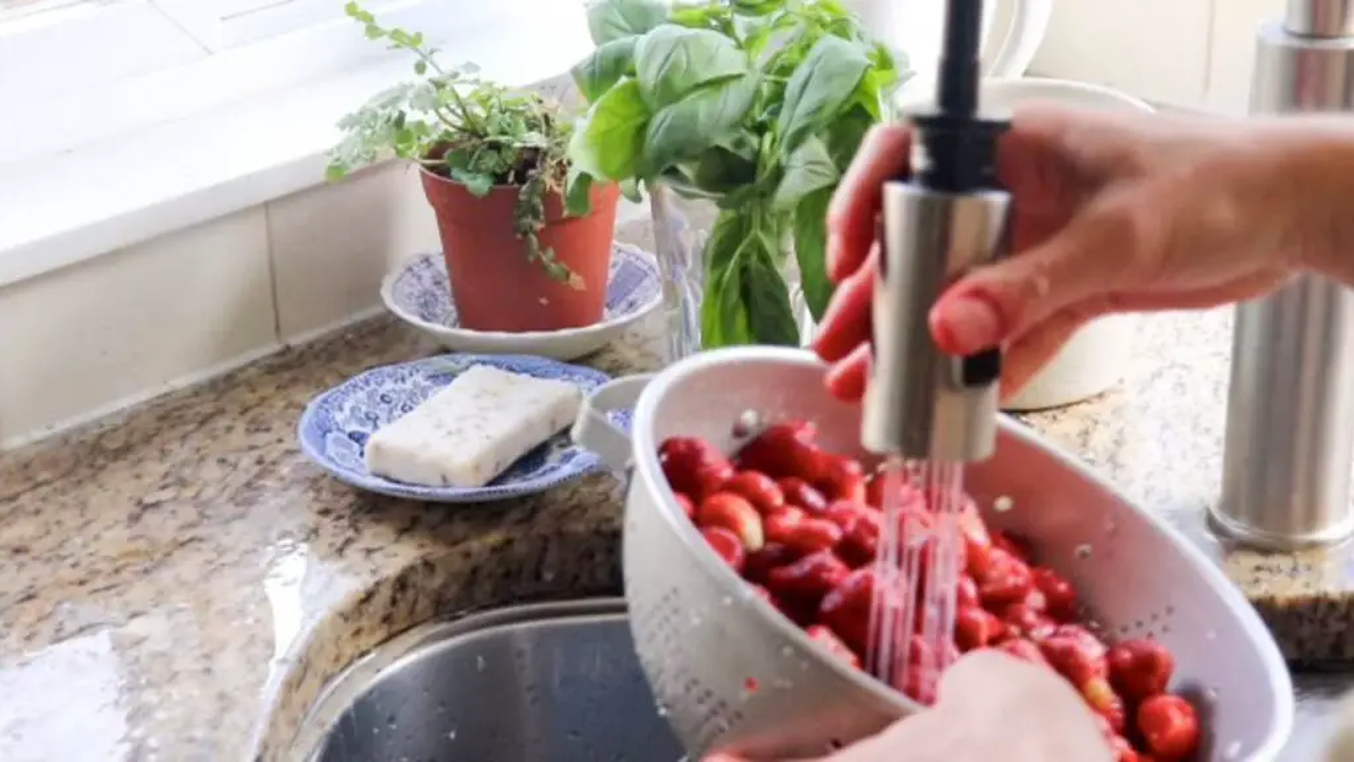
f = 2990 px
How far is the blue and white saucer located at (413, 386) from where the picture was taken?
[A] 2.01 m
[B] 1.42 m
[C] 2.86 m
[D] 1.00 m
=> [B] 1.42 m
Determine whether the terracotta flower pot is narrower than 0.035 m.
[A] No
[B] Yes
=> [A] No
From the camera, how far is the glass vase?
[A] 3.03 m
[B] 1.38 m
[C] 0.63 m
[D] 0.29 m
=> [B] 1.38 m
Looking at this photo, what's the depth of the terracotta flower pot?
[A] 2.56 m
[B] 1.45 m
=> [B] 1.45 m
